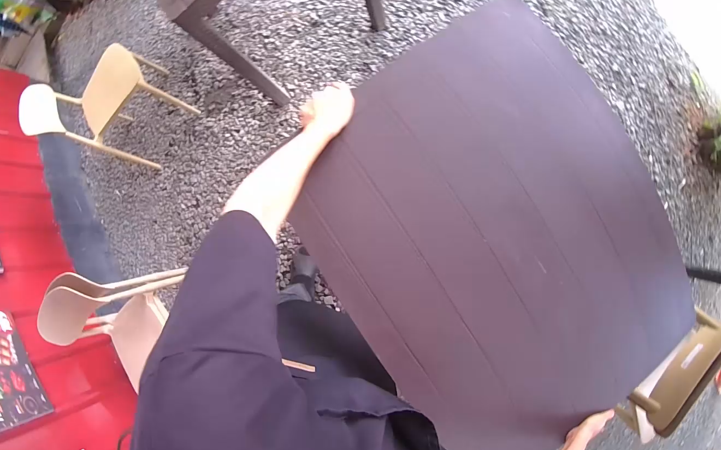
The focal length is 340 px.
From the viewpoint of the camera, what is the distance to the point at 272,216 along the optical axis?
358 mm

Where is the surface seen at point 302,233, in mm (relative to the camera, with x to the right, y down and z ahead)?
(-99, 14, 566)

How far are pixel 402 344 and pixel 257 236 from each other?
0.340m

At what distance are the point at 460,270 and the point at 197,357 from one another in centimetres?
44.4

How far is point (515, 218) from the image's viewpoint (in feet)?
1.644

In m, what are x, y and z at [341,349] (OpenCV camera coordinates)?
(-0.037, 0.277, 0.709)

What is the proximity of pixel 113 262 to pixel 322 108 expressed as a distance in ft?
5.467

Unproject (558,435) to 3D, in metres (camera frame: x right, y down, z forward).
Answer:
(0.413, 0.426, 0.490)

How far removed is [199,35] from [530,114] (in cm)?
82.9

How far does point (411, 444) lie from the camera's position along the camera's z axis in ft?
0.871

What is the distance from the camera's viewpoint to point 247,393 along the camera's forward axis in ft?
0.504

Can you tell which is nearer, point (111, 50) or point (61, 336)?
point (61, 336)

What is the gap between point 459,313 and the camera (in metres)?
0.522

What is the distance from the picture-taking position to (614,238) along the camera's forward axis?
485 millimetres

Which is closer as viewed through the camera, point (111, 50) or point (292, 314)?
point (292, 314)

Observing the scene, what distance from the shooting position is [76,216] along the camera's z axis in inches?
55.80

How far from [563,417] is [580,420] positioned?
0.196 feet

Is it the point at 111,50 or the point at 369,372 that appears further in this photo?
the point at 111,50

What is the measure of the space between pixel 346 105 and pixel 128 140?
1684mm

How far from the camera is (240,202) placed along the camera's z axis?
0.332 metres

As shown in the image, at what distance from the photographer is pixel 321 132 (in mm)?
476
